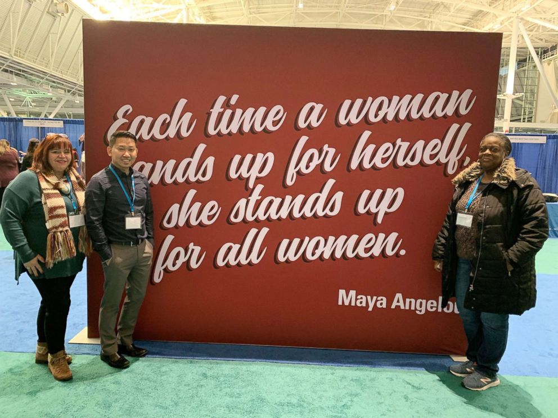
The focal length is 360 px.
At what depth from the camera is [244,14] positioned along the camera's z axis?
16.2 m

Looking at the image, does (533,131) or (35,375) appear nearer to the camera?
(35,375)

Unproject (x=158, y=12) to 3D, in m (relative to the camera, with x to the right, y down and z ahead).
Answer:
(-4.39, -7.15, 13.24)

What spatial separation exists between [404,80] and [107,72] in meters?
2.39

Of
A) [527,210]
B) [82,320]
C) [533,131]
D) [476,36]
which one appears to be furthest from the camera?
[533,131]

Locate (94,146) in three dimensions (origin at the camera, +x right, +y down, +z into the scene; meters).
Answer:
(-1.53, -0.51, 3.01)

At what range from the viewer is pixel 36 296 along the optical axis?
13.3 ft

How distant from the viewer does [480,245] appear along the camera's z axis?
238cm

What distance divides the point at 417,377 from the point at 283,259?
1.33 m

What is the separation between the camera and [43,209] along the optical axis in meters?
2.32

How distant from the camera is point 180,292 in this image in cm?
310

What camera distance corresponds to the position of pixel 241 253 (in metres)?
3.05

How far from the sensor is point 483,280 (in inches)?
92.8

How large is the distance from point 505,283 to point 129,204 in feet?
8.40

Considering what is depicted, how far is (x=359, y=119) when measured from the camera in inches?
115

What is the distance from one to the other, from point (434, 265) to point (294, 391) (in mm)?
1401

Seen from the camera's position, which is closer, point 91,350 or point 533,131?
point 91,350

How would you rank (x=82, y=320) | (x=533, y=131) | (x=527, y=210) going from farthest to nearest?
(x=533, y=131), (x=82, y=320), (x=527, y=210)

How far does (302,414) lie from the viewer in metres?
2.23

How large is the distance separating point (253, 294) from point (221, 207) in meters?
0.78

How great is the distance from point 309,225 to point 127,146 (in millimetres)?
1503

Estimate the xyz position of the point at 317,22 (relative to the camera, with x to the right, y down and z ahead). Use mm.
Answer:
(1929, -9366, 18234)

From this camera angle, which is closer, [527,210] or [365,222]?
[527,210]
